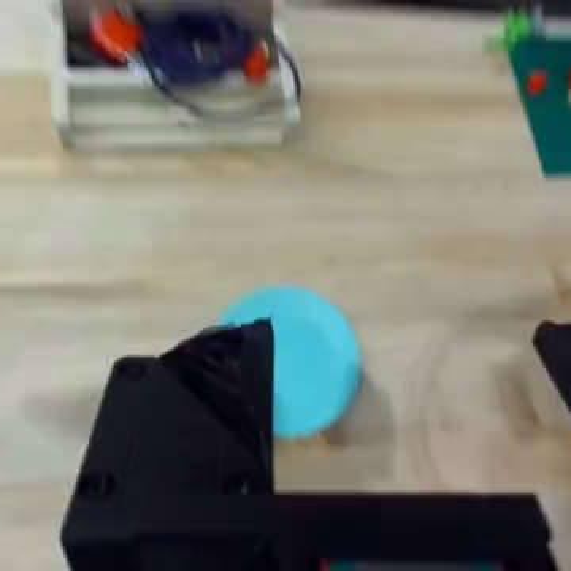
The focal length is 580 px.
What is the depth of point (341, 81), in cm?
52.7
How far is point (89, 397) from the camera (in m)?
0.41
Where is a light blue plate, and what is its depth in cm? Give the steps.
Position in the image: (316, 367)
Edge pixels: (267, 287), (332, 423)
Size in the image = sqrt((332 - 267)^2 + (423 - 287)^2) = 151 px
Actual size ≈ 11.3 cm
Depth = focal length * actual size / size in the image = 580 * 11.3 / 151 = 43.4 cm
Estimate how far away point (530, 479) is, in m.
0.45
